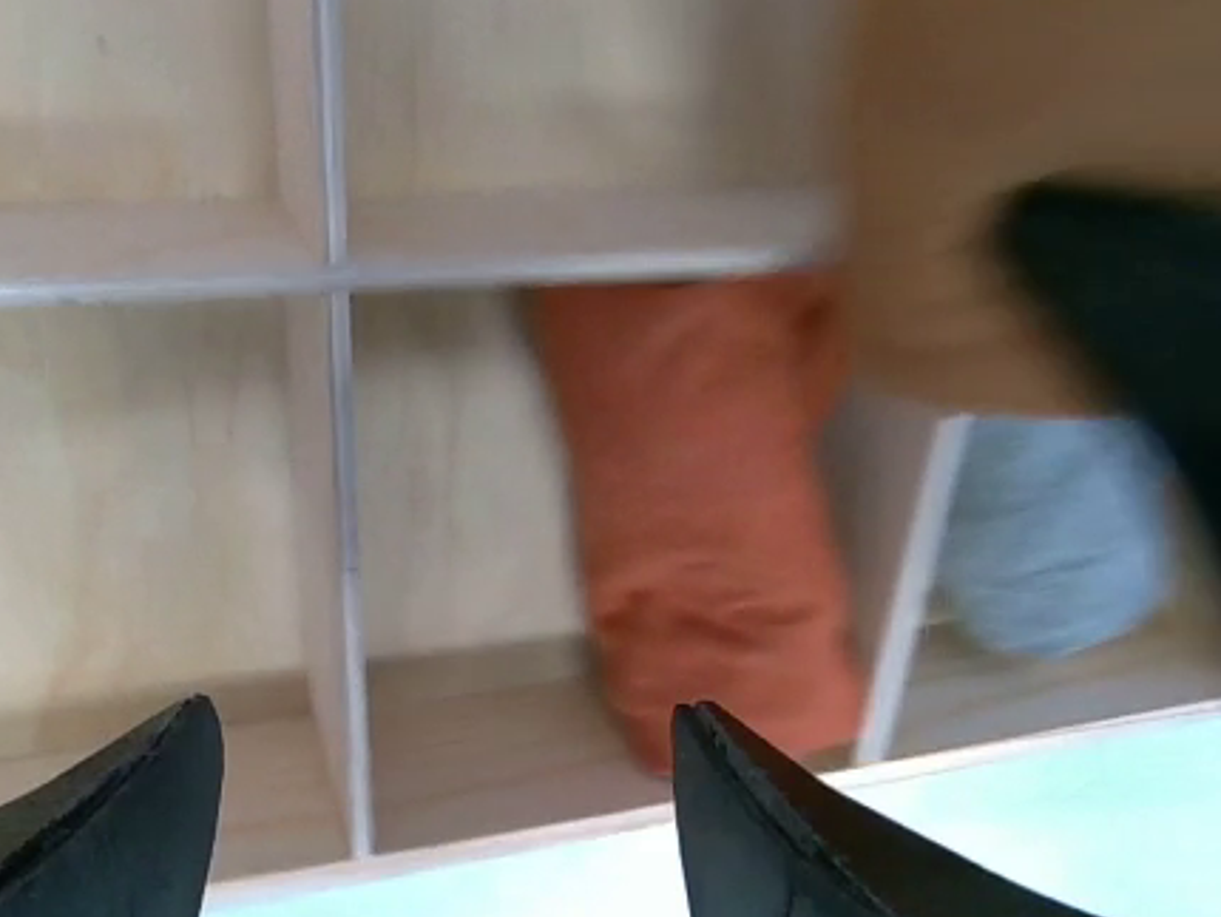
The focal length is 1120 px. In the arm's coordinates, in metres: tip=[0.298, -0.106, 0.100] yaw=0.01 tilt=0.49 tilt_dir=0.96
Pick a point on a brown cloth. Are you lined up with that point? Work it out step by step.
Brown cloth: at (1185, 46)
Going straight down, the gripper lands at: (340, 481)
Gap right in the picture ≈ 0.065 m
Gap up in the picture ≈ 0.081 m
Picture right, in the arm's axes = (cos(yaw), sin(yaw)) = (cos(0.01), sin(0.01)) = (1.000, 0.010)
Picture up, in the arm's axes = (-sin(yaw), cos(yaw)) = (-0.010, 1.000)
Move = gap right × picture right + gap up × picture up = 0.065 × (1.000, 0.010) + 0.081 × (-0.010, 1.000) = (0.064, 0.082) m
Goal = tip + move = (0.298, -0.106) + (0.064, 0.082) = (0.362, -0.024) m
Length of the move = √(0.064² + 0.082²) = 0.104 m
Lined up (within 0.02 m)? 0.104 ≥ 0.02, so no
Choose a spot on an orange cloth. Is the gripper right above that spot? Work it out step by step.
Orange cloth: at (694, 393)
Going straight down, the gripper lands at: (340, 481)
Gap right in the picture ≈ 0.058 m
Gap up in the picture ≈ 0.023 m
Picture right, in the arm's axes = (cos(yaw), sin(yaw)) = (cos(0.01), sin(0.01)) = (1.000, 0.010)
Picture up, in the arm's axes = (-sin(yaw), cos(yaw)) = (-0.010, 1.000)
Move = gap right × picture right + gap up × picture up = 0.058 × (1.000, 0.010) + 0.023 × (-0.010, 1.000) = (0.058, 0.024) m
Goal = tip + move = (0.298, -0.106) + (0.058, 0.024) = (0.356, -0.082) m
Length of the move = √(0.058² + 0.024²) = 0.063 m
Lined up (within 0.02 m)? 0.063 ≥ 0.02, so no
